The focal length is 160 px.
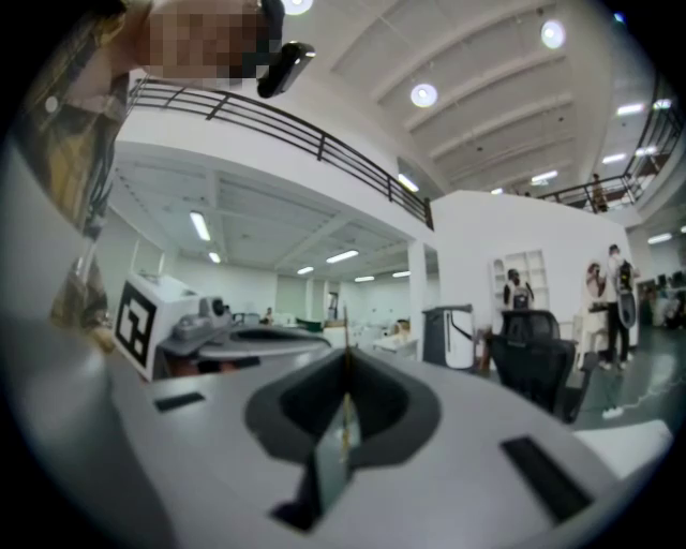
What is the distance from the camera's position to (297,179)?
5.116 feet

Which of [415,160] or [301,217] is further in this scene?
[415,160]

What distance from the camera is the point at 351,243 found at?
378.6 centimetres

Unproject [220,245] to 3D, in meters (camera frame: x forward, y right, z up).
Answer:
(3.348, -3.190, 0.625)

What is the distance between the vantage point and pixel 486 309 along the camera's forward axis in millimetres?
2254

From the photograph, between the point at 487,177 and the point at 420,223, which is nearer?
the point at 420,223

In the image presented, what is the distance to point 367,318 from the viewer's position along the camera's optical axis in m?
6.783

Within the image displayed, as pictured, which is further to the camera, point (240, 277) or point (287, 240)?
point (240, 277)

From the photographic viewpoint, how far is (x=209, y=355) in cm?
8.3

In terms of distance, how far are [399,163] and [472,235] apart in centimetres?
271.7

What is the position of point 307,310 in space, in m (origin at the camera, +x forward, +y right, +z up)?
(6.670, -1.790, -1.733)

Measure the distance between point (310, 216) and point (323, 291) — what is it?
499.7 cm

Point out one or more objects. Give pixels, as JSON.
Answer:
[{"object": "office chair", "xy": [536, 365]}, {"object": "thin gold spoon", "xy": [345, 419]}]

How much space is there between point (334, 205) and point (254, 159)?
3.484 ft

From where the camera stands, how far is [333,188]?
1866 millimetres

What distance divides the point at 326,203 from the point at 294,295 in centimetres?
526.9

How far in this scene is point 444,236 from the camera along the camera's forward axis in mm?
3164

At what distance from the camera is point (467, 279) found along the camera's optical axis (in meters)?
2.632
